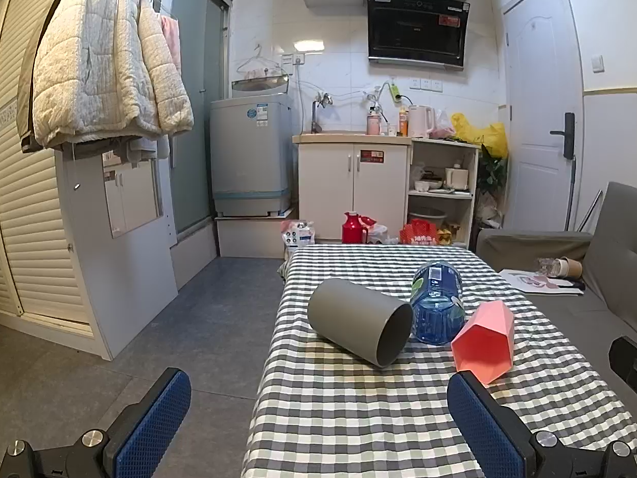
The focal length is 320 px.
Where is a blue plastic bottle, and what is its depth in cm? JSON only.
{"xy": [435, 286], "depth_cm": 34.5}
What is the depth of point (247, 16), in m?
1.81
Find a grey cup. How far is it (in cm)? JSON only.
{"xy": [370, 323], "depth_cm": 29.2}
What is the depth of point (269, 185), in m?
1.92
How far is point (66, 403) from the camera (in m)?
0.80
